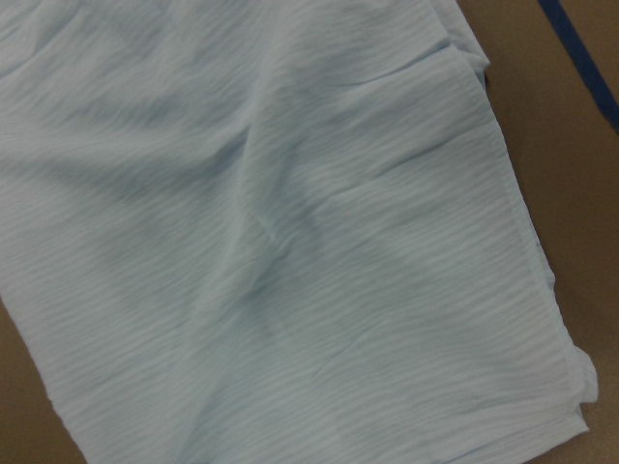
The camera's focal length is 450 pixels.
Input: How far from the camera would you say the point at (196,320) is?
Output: 286 mm
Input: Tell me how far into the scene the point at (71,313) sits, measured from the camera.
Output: 306 mm
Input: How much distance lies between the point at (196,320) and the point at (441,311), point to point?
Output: 152 mm
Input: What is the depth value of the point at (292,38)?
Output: 282 mm
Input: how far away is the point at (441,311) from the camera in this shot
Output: 263 mm
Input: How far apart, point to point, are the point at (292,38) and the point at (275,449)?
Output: 258 mm
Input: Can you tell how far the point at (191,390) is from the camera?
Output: 286 mm
